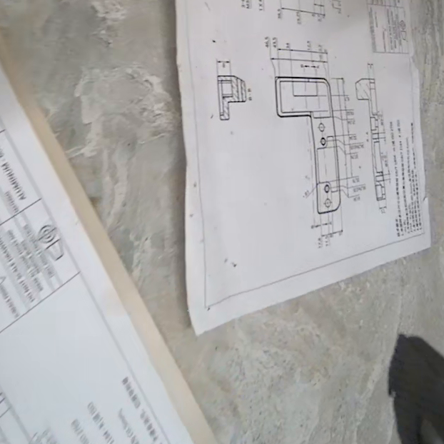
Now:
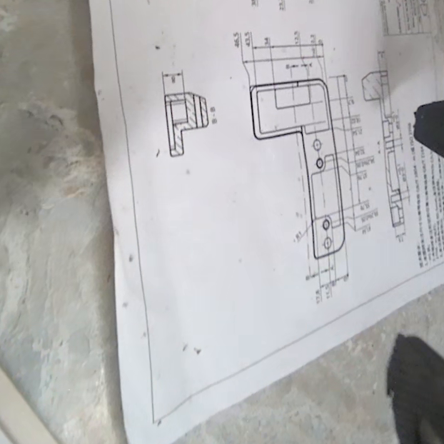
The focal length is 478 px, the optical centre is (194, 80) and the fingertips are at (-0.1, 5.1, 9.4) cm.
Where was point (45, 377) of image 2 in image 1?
[136, 260]
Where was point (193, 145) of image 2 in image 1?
[235, 114]
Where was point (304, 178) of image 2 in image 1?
[311, 150]
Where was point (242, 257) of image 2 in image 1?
[266, 201]
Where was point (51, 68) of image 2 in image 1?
[146, 47]
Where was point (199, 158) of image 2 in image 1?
[239, 124]
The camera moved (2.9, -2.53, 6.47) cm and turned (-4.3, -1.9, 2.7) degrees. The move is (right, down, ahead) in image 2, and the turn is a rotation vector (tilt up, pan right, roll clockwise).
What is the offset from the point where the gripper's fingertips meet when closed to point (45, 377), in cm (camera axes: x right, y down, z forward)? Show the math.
Match in image 1: (136, 260)
Lens distortion: small
Without the rotation = (136, 260) rotated by (4.3, 1.9, -2.7) degrees = (161, 222)
Shift in y = 222 - 377 = -155 px
Pixels from centre = 222 - 80 = 142 px
Depth = (focal length * move down - pixels from centre * move ahead) / shift = (478 * (-2.53) - 142 * 6.47) / (-155) = (-1209.34 - 918.74) / (-155) = -2128.08 / (-155) = 13.7 cm
Right of the camera ~ -4.3 cm
Down from the camera ~ 7.9 cm
Offset = (right, down, depth) - fingertips = (-4.3, 7.9, 13.7) - (-0.1, 5.1, 9.4) = (-4.2, 2.8, 4.3) cm
Between the fingers? no
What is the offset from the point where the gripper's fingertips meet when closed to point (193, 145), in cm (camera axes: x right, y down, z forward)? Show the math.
Match in image 1: (235, 114)
Lens distortion: small
Without the rotation = (235, 114) rotated by (4.3, 1.9, -2.7) degrees = (252, 76)
Shift in y = 76 - 145 = -69 px
Pixels from centre = 76 - 80 = -4 px
Depth = (focal length * move down - pixels from centre * move ahead) / shift = (478 * (-2.53) - (-4) * 6.47) / (-69) = (-1209.34 - (-25.88)) / (-69) = -1183.46 / (-69) = 17.2 cm
Right of the camera = (x - centre x) * depth / focal length = (193 - 194) * 17.2 / 478 = 0.0 cm
Down from the camera = (y - centre y) * depth / focal length = (145 - 80) * 17.2 / 478 = 2.3 cm
Offset = (right, down, depth) - fingertips = (0.0, 2.3, 17.2) - (-0.1, 5.1, 9.4) = (0.1, -2.8, 7.8) cm
Between the fingers? no
